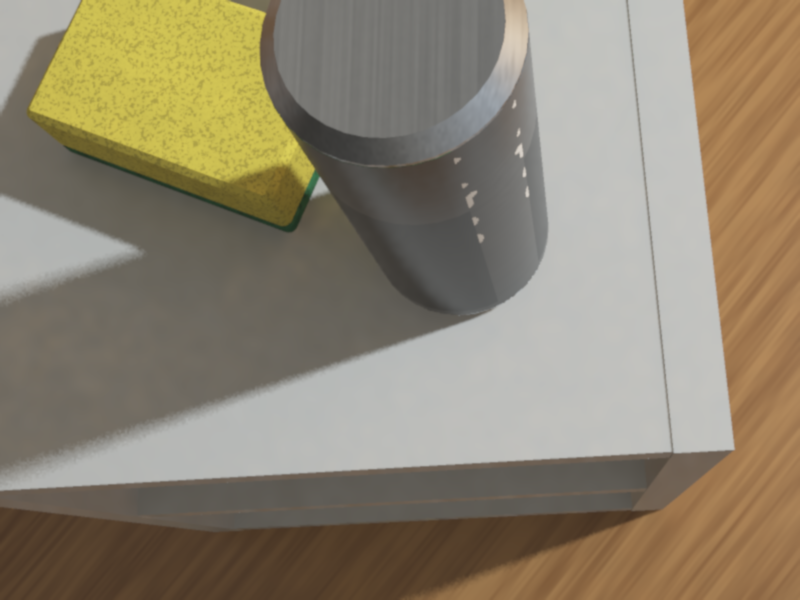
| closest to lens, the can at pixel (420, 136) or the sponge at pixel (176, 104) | the can |
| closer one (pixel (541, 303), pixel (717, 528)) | pixel (541, 303) |
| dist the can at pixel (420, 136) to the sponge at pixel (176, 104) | 15cm |
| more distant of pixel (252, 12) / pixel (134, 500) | pixel (134, 500) |
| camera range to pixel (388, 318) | 34cm |
